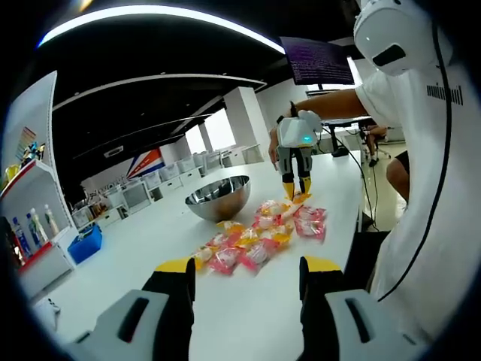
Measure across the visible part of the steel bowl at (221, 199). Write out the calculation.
Physical span ≈ 15.6 cm
Opposite edges: (193, 210), (250, 191)
Span in pixels = √((250 − 193)² + (210 − 191)²) = 60 px
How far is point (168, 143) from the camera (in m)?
5.782
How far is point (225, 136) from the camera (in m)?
5.185
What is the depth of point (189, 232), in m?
0.430
